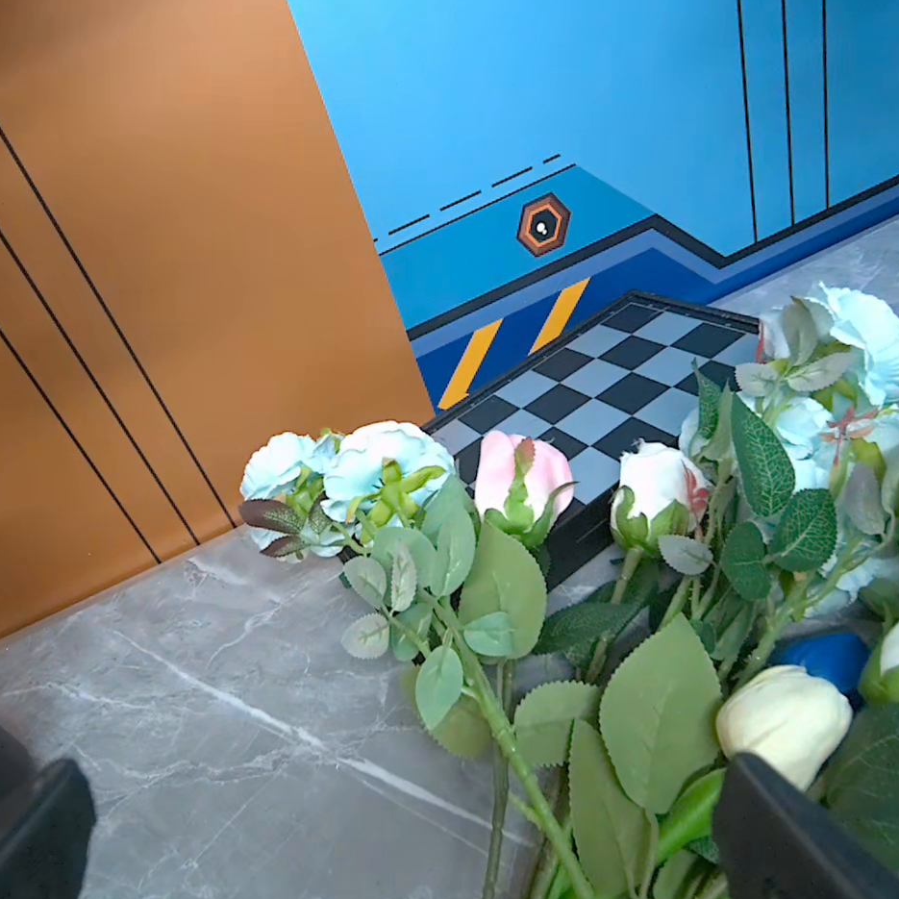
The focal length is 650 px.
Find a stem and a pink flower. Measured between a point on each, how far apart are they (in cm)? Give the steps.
Stem: at (507, 668), depth ≈ 28.8 cm
Pink flower: at (552, 476), depth ≈ 34.0 cm
Difference in the image plane ≈ 8.3 cm
Depth difference = 34.0 − 28.8 = 5.2 cm
Total distance = √(difference in the image plane² + depth difference²) = √(8.3² + 5.2²) = 9.8 cm
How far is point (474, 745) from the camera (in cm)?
26.8
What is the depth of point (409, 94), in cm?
46.5
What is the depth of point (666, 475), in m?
0.342
